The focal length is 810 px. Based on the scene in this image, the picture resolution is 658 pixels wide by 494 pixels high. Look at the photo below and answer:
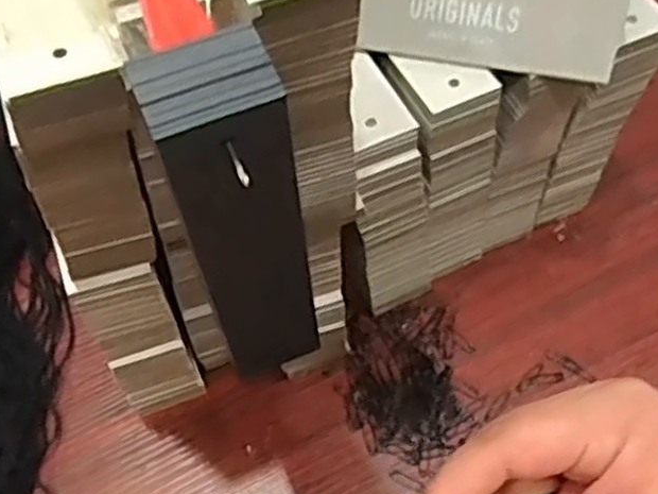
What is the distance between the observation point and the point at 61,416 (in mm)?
382

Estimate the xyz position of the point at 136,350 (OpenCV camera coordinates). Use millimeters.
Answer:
(-80, 44, 338)

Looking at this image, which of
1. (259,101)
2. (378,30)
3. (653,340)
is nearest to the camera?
(259,101)

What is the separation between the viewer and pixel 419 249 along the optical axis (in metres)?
0.38

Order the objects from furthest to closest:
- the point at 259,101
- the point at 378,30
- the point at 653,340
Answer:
1. the point at 653,340
2. the point at 378,30
3. the point at 259,101

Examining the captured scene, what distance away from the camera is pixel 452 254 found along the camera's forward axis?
405 mm

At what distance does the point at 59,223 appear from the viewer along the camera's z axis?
0.28 meters

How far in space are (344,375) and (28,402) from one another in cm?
15.0

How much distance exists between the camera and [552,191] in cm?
41.6

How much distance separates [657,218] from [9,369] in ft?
1.09

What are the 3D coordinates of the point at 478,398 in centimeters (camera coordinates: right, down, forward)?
(7.0, 7.2, 37.6)

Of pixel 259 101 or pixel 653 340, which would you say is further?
pixel 653 340

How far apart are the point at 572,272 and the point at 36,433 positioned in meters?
0.27

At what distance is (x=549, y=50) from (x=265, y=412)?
197 mm

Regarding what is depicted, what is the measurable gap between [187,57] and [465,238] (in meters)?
0.23

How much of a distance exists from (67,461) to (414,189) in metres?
0.20

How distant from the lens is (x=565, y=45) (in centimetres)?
33.6

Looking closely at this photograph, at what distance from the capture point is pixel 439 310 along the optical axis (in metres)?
0.41

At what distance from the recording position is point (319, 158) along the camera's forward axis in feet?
0.91

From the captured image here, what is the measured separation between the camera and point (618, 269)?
1.357 ft

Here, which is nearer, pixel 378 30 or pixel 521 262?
pixel 378 30

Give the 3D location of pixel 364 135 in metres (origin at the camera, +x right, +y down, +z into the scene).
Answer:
(0.014, -0.042, 0.330)
